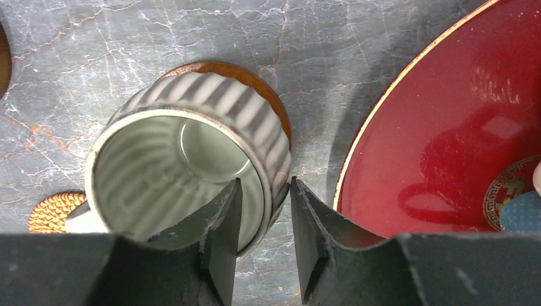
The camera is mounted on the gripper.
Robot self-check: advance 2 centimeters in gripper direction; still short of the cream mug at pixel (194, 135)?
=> Yes.
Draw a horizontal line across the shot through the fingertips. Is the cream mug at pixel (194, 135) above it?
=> Yes.
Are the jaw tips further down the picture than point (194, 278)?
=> No.
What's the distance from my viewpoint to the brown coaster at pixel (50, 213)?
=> 23.2 centimeters.
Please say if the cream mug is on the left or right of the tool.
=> Left.
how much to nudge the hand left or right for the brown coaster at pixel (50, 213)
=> 18.4 centimeters left.
